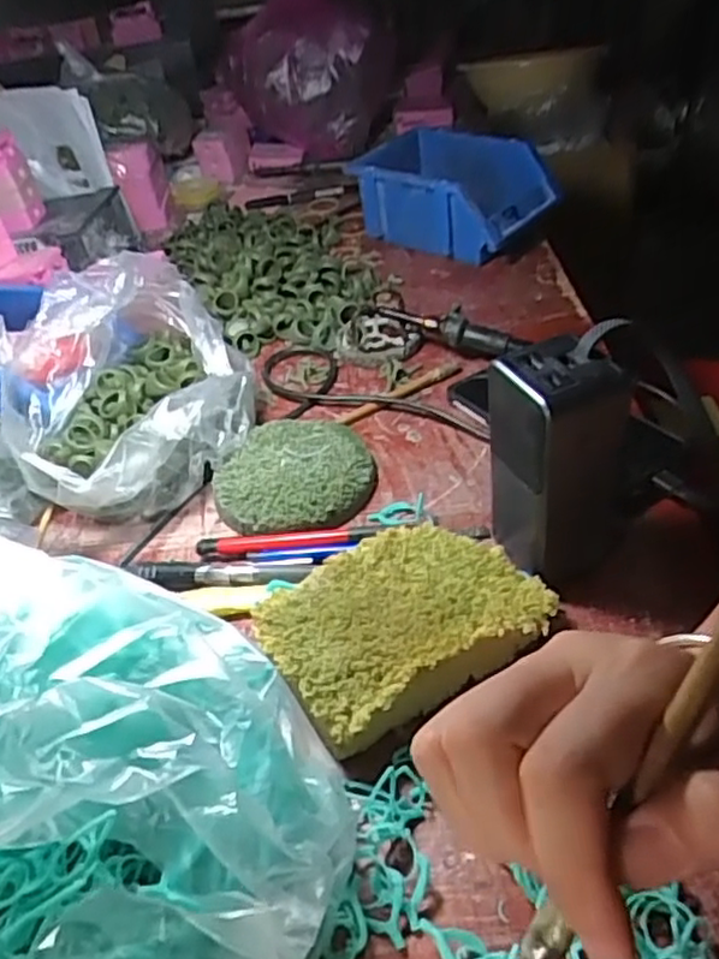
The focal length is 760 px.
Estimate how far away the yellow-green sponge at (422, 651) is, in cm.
39.5
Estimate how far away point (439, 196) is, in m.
0.714
